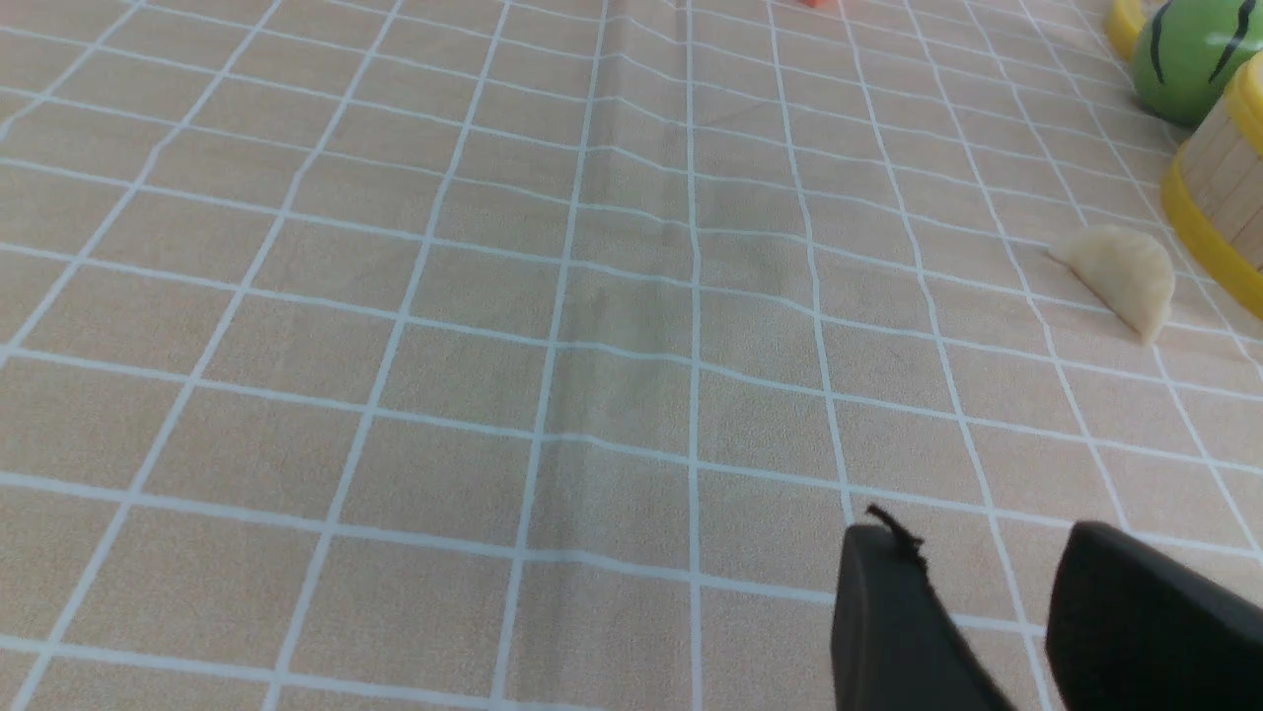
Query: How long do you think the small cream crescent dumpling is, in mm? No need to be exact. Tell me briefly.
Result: It's 56 millimetres long.
